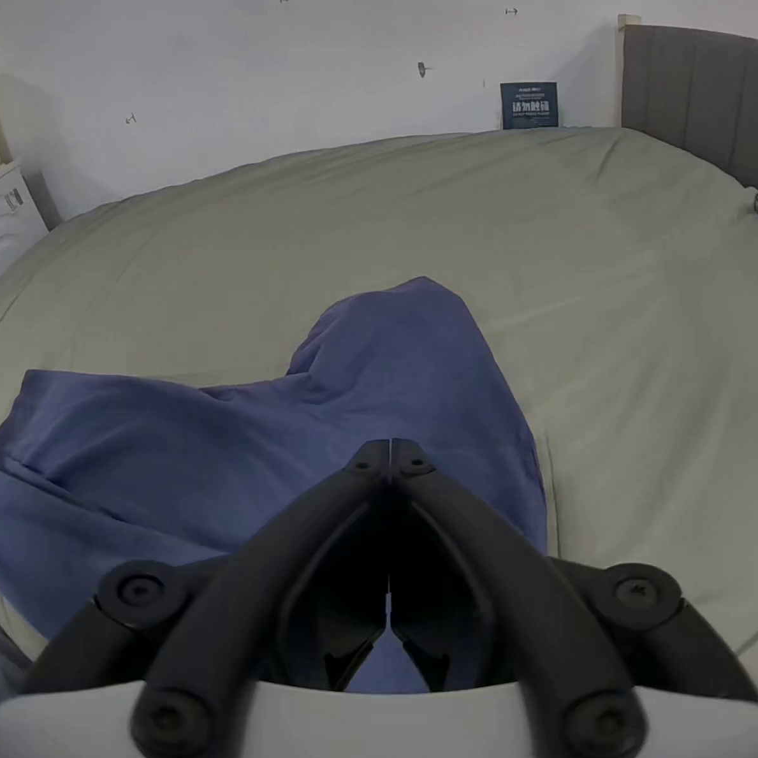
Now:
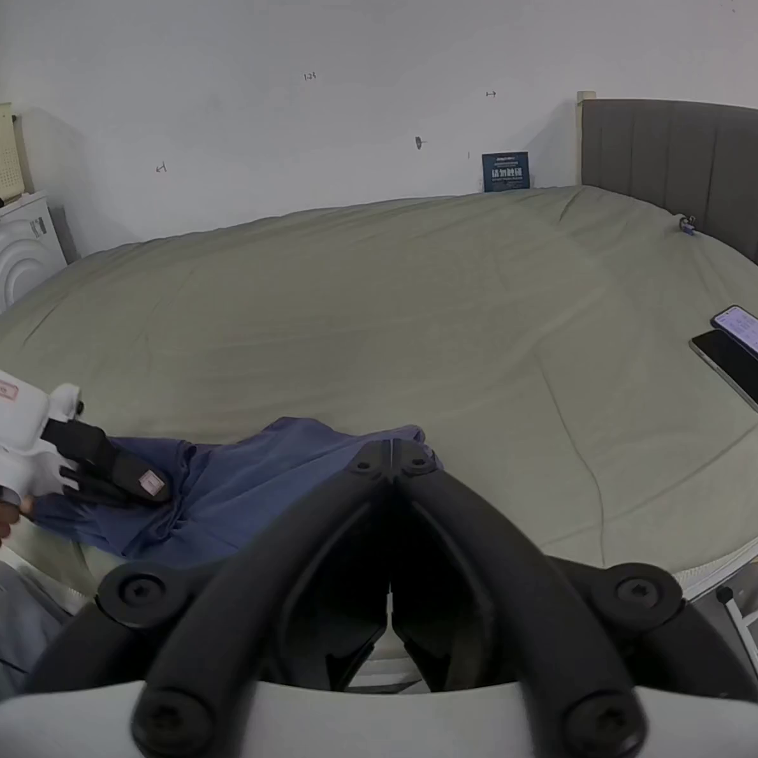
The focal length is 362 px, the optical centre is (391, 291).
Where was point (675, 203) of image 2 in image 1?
[745, 169]
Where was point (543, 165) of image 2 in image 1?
[575, 100]
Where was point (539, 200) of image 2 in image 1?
[570, 145]
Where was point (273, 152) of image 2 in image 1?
[249, 89]
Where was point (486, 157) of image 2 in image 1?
[505, 87]
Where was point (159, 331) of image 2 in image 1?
[88, 336]
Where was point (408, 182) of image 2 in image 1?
[410, 117]
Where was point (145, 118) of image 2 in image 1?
[110, 68]
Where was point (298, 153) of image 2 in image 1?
[278, 88]
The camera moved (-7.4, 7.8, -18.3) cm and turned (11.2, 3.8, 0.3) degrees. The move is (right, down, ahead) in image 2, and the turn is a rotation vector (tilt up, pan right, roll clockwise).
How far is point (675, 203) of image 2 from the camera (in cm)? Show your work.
In image 1: (745, 169)
Lens distortion: too large to triangulate
Estimated depth ≈ 67.5 cm
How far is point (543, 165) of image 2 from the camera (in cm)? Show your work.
In image 1: (575, 100)
Lens distortion: too large to triangulate
Estimated depth ≈ 123.2 cm
